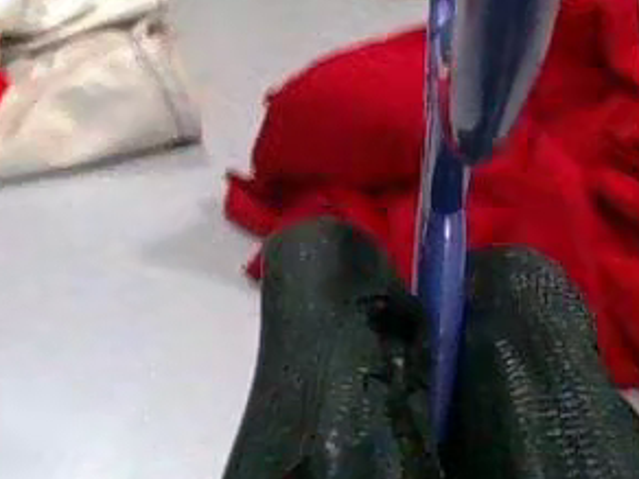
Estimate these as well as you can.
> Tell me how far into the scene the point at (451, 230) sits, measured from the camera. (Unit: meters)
0.086
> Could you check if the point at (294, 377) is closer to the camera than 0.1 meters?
Yes
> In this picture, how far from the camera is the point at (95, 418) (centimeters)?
31.2
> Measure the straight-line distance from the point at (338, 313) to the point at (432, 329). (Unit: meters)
0.010
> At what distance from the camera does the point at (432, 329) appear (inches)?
3.1
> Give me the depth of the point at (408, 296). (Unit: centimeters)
8.1
